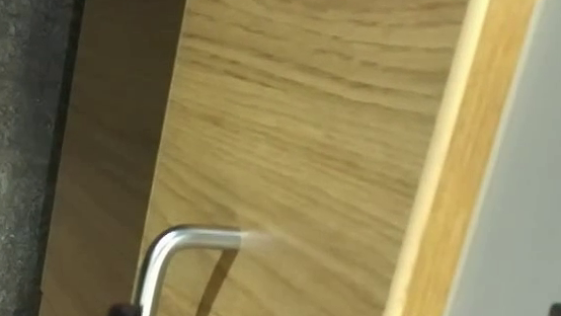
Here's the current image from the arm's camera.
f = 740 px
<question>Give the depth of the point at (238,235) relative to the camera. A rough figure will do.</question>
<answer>24 centimetres</answer>
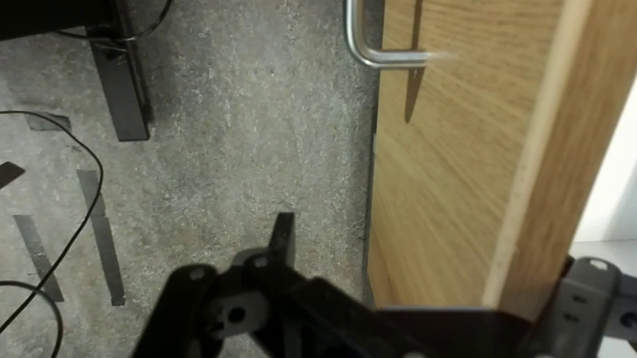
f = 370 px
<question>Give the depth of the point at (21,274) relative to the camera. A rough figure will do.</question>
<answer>113 centimetres</answer>
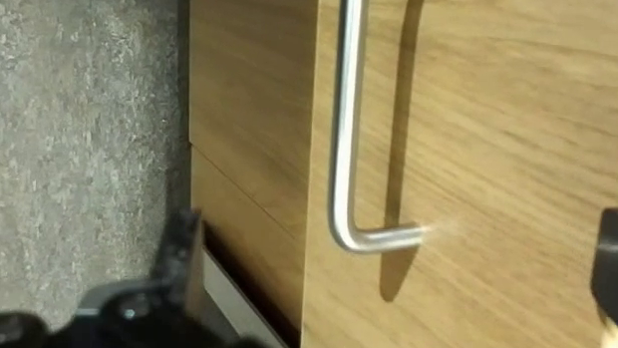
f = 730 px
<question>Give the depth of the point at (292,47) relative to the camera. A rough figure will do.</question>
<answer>61 centimetres</answer>
